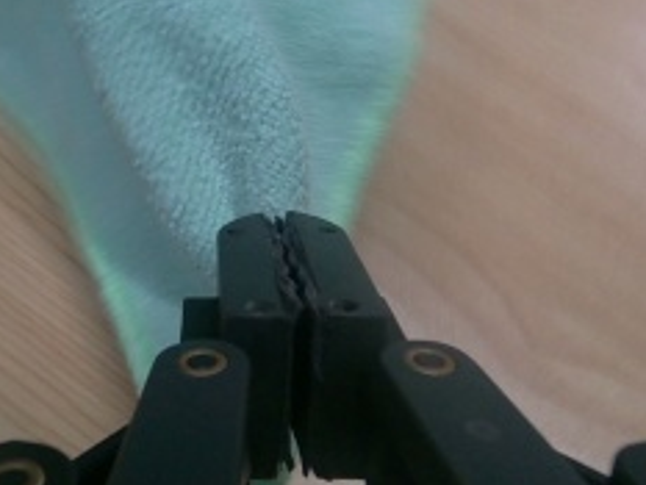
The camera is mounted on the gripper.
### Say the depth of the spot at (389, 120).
8.3 in

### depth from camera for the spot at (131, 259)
6.7 in

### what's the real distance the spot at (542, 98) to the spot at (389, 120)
2.2 in

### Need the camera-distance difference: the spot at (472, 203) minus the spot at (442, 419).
5.4 in

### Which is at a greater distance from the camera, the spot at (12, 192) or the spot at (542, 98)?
the spot at (542, 98)

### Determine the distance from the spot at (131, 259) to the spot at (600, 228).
5.7 in

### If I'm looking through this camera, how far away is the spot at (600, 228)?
8.0 in

